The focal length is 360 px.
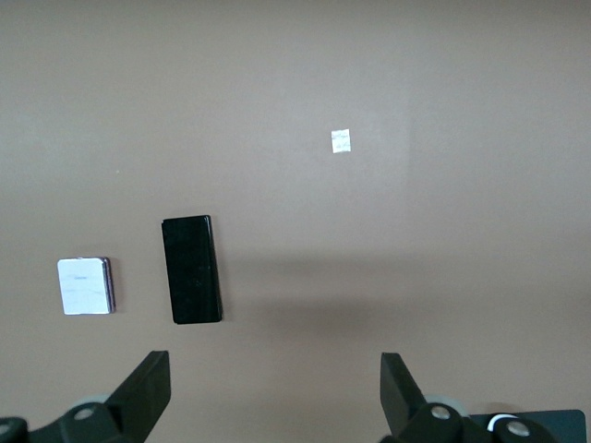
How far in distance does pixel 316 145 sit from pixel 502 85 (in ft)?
0.843

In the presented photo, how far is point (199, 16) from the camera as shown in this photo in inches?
19.39

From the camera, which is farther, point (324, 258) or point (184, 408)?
point (184, 408)

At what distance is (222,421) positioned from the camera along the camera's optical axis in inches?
21.52

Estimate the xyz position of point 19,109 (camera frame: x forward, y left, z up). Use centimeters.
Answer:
(52.8, 41.4, 17.3)

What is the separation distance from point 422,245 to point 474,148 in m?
0.148

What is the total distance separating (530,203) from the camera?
0.479 metres

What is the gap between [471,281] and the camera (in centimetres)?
49.5

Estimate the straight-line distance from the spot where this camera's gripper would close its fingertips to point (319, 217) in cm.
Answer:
35.1

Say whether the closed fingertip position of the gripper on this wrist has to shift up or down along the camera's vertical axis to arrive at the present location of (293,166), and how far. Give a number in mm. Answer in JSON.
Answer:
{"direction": "up", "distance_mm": 145}

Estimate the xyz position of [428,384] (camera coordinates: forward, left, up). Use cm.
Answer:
(51.3, -18.7, -22.9)

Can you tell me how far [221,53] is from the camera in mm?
495

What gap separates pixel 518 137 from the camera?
1.549 feet

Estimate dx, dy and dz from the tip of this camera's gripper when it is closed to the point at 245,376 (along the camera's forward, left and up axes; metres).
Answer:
(0.372, 0.070, -0.164)

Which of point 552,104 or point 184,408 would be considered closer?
point 552,104

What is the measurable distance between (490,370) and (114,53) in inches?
27.66

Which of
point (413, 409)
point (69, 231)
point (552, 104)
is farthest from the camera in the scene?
point (69, 231)

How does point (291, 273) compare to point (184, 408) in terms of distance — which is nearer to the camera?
point (291, 273)

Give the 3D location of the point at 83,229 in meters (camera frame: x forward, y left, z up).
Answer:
(0.538, 0.325, -0.006)

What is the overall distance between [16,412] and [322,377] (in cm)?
50.1

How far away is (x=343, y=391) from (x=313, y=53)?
48.4 cm

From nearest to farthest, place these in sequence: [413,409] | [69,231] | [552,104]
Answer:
[413,409], [552,104], [69,231]

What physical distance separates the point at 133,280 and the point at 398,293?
1.286 ft

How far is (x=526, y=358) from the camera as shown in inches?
19.61

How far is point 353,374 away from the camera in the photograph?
0.521 m

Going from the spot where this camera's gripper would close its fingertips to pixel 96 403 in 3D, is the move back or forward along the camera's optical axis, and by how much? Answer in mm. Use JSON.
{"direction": "back", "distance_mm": 55}

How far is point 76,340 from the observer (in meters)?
0.556
